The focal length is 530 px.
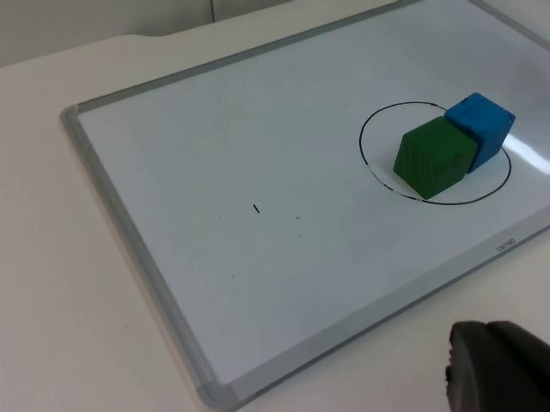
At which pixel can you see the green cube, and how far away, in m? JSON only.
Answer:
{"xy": [434, 157], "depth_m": 0.478}

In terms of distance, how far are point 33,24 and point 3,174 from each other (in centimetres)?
22.4

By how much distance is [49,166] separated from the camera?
54.4cm

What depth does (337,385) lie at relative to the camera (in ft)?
1.293

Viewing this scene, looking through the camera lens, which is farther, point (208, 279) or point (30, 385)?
point (208, 279)

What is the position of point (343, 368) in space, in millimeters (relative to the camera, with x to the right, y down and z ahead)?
(49, 117, 403)

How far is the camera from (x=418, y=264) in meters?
0.463

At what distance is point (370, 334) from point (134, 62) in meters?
0.457

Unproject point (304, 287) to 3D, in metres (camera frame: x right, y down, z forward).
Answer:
(0.022, 0.061, 0.447)

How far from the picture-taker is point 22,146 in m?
0.563

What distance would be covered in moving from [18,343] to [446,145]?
1.309 ft

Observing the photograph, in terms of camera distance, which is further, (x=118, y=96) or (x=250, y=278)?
(x=118, y=96)

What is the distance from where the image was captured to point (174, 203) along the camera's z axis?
19.98 inches

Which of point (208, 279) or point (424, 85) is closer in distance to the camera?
point (208, 279)

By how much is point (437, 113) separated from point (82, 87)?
41.4 centimetres

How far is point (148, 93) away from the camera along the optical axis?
620 mm

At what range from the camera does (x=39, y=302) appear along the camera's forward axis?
0.439 meters

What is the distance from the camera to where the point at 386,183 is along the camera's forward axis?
0.525m
